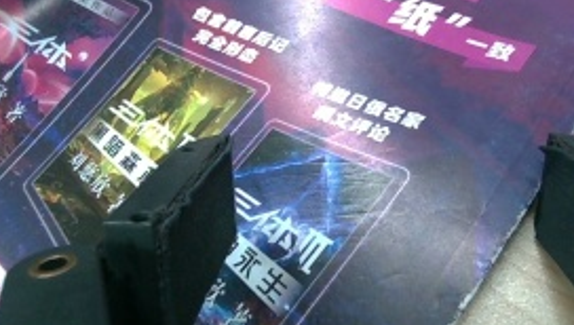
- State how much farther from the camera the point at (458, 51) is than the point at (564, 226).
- by 1.4 inches
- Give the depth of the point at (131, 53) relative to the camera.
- The point at (131, 53) sits about 5.5 inches away.
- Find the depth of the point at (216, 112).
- That's 4.8 inches.
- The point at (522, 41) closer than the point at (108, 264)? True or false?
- false
